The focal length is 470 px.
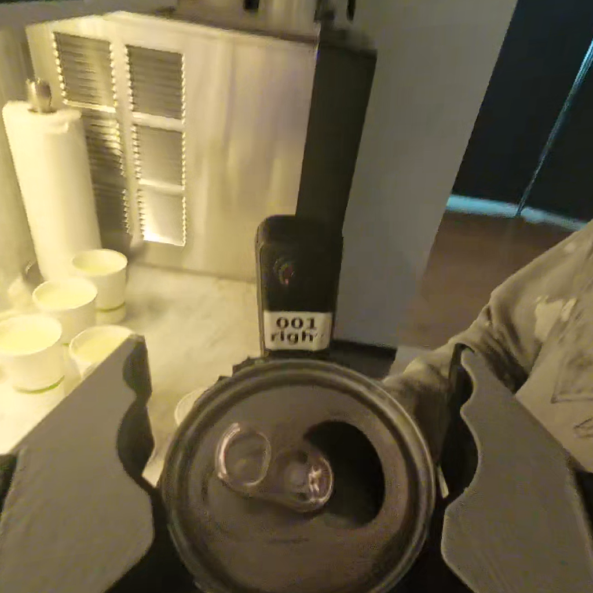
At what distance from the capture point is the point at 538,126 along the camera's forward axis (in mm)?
4203

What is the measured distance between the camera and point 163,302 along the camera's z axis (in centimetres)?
94.4

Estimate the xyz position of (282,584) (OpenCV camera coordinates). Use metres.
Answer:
(-0.003, 0.065, 0.094)

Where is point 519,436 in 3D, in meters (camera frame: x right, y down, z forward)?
(0.045, 0.029, 0.091)

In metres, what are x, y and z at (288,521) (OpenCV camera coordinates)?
(-0.002, 0.054, 0.102)

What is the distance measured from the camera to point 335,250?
245mm

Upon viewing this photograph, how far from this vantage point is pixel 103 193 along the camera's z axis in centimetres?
97.9

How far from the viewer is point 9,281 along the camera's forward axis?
2.997ft

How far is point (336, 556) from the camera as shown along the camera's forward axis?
9.8cm

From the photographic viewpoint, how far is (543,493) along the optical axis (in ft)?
0.251

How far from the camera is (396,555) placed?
0.097 m

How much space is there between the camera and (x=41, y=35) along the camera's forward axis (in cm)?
86.0
